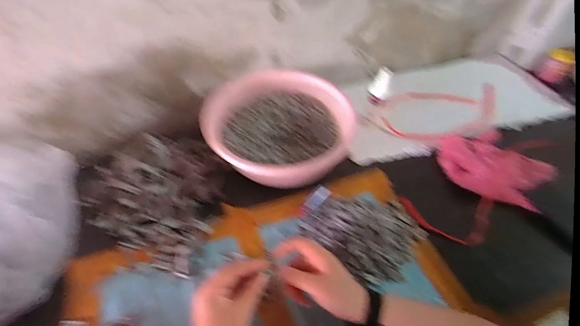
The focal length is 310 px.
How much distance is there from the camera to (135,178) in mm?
519

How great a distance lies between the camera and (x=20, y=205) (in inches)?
18.10

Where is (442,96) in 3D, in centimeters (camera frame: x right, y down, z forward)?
(34.6, -15.0, 69.7)

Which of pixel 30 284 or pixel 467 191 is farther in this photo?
pixel 467 191

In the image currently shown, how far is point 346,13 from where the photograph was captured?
0.608 meters

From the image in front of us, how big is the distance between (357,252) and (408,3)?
21.33 inches

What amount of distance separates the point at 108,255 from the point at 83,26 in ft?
1.194

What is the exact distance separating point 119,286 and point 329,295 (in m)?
0.313

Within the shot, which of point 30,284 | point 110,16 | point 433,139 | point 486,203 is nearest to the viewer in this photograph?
point 30,284

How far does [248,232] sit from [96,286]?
0.237 meters

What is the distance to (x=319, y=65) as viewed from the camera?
0.682 meters

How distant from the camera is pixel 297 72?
0.648 metres

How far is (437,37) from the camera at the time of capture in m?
0.684

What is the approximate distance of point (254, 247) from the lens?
20.00 inches

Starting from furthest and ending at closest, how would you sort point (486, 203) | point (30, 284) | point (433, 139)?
point (433, 139) > point (486, 203) > point (30, 284)

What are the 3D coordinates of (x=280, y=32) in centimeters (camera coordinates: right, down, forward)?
(-1.8, -25.8, 60.6)

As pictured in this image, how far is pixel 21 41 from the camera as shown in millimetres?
469

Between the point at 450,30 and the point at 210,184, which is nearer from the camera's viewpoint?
the point at 210,184

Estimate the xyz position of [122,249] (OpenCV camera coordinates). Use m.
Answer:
(-0.269, 0.140, 0.494)

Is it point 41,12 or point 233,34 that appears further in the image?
point 233,34

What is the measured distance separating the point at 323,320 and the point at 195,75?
0.490 meters

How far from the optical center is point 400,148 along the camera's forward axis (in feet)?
2.104

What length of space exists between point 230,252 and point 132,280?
0.491ft
